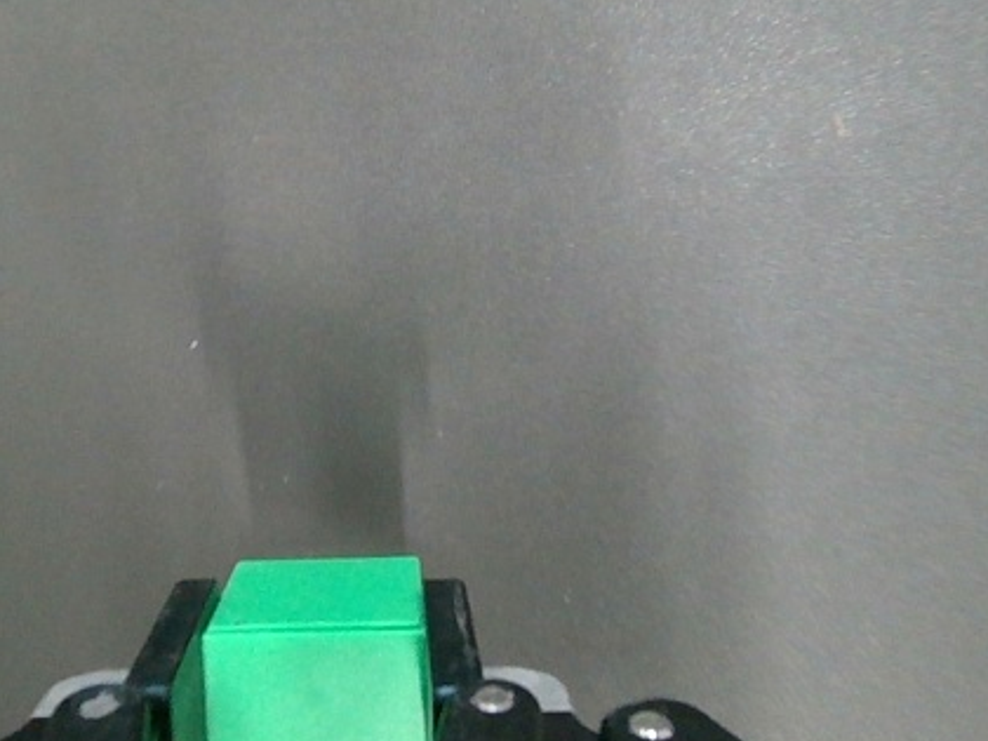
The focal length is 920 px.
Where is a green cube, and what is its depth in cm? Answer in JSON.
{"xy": [316, 645], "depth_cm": 12.8}
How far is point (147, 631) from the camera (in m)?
0.218
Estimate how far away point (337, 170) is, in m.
0.198
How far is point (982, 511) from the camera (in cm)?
17.6
